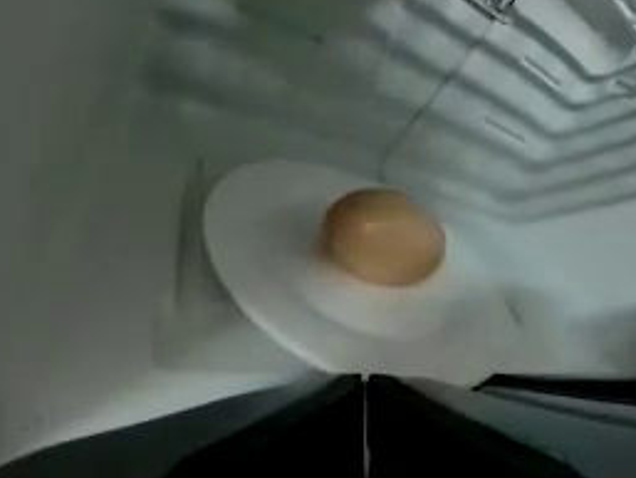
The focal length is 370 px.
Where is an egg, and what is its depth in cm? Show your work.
Location: (384, 234)
Edge pixels: (320, 237), (444, 237)
Apparent size = 444 - 320 = 124 px
Actual size ≈ 5.4 cm
Distance from the camera = focal length · actual size / apparent size = 370 · 5.4 / 124 = 16.1 cm
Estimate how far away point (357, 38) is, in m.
0.227
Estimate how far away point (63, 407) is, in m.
0.070
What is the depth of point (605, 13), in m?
0.265
